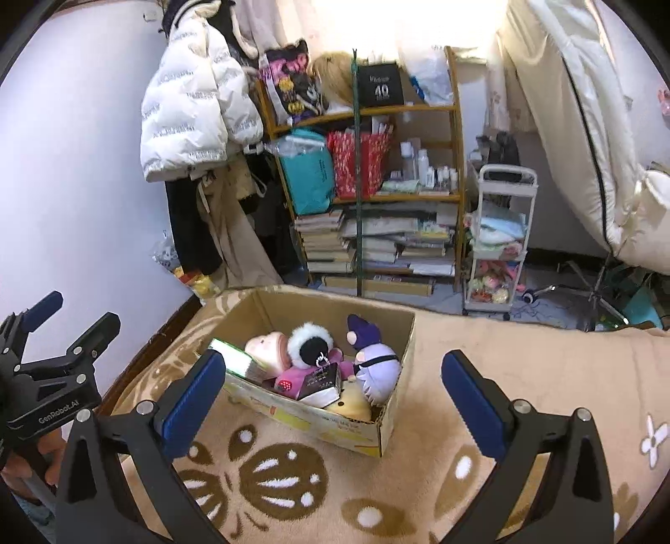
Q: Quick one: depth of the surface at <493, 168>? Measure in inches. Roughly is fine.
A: 23in.
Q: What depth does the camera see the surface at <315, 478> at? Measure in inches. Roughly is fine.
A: 9in.
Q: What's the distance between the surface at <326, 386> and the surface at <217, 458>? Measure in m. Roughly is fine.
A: 0.20m.
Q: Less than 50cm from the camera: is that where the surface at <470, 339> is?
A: Yes.
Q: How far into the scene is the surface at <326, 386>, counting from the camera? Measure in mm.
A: 249mm.
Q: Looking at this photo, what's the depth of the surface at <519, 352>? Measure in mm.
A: 311mm.
